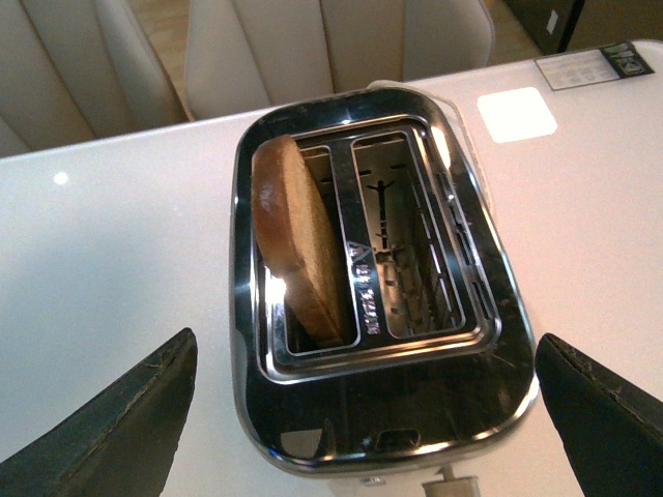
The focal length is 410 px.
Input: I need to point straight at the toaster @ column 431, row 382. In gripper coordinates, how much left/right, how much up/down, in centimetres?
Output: 3.8 to the right, 7.6 down
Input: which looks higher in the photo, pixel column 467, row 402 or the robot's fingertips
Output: The robot's fingertips.
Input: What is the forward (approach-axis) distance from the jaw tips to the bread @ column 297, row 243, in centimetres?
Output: 10.4
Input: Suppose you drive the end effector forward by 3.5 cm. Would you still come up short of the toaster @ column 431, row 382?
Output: Yes.
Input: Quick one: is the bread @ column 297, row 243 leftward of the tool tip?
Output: Yes.
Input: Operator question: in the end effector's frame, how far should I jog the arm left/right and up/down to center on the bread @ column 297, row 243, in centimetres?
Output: 2.5 to the left, 2.9 down
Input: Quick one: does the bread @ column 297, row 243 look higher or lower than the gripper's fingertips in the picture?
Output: Higher.
